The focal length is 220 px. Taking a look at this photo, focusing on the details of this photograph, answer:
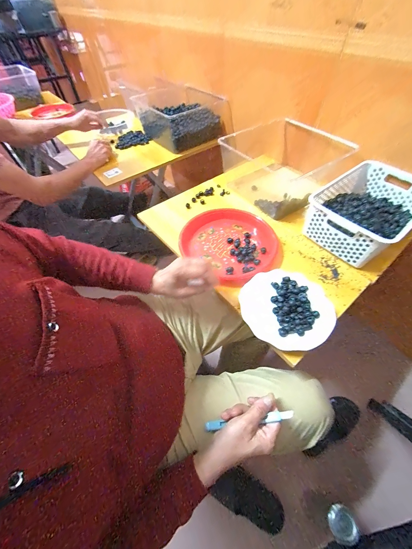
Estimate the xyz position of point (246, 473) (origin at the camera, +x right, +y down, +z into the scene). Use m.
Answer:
(0.139, 0.677, 0.739)

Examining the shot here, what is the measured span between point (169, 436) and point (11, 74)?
1852 millimetres

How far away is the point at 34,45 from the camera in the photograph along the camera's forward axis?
1792 millimetres

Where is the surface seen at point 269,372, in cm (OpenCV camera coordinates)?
(14.2, 21.9, 48.5)

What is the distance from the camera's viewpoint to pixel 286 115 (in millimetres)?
757

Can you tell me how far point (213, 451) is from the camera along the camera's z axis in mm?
333

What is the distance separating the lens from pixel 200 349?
52.9cm

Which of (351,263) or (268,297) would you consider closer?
(268,297)

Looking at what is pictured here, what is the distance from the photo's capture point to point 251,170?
0.820 meters

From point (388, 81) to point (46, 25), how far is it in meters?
2.295

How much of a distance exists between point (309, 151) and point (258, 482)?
45.30 inches

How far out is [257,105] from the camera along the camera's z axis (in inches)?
33.32

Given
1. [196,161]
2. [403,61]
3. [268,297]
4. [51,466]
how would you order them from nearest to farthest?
[51,466] < [268,297] < [403,61] < [196,161]

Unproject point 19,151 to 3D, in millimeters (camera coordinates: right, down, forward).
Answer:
(-1392, -920, 1629)

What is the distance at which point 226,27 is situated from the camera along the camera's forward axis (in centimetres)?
81.7

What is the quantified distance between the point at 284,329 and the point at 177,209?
48.9 centimetres

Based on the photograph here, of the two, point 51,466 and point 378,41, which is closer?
point 51,466

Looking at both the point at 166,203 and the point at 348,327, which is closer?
the point at 166,203

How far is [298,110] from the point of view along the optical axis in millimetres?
726

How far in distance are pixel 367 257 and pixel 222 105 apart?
0.853 m

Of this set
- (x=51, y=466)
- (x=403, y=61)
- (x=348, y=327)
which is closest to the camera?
(x=51, y=466)

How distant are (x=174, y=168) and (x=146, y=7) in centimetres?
73.8

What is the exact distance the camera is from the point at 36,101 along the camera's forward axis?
1279mm
